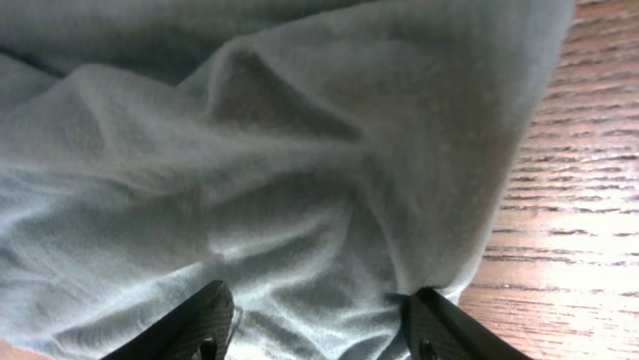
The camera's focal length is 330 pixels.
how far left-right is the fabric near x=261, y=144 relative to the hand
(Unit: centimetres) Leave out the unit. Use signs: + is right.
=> -1.2
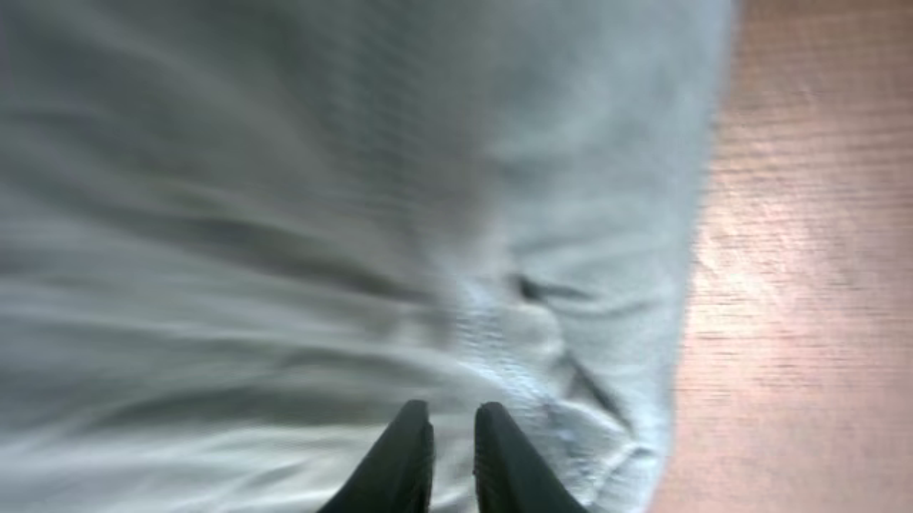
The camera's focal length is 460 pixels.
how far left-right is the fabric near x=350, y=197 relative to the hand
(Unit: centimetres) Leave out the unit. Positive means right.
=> -2.4
